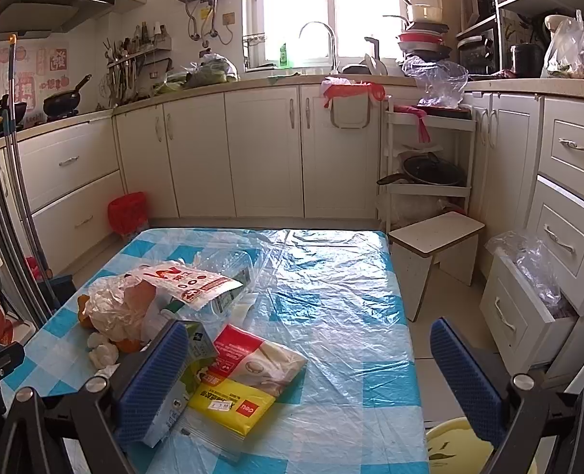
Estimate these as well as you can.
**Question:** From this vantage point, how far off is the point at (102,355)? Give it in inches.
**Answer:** 10.4in.

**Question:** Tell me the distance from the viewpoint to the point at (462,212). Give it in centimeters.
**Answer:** 106.9cm.

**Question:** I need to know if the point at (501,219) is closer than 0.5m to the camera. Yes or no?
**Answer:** No.

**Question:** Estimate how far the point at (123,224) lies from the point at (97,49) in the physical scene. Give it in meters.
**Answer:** 1.505m.

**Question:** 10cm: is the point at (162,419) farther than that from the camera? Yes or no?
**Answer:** Yes.

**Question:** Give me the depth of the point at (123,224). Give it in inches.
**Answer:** 57.1in.

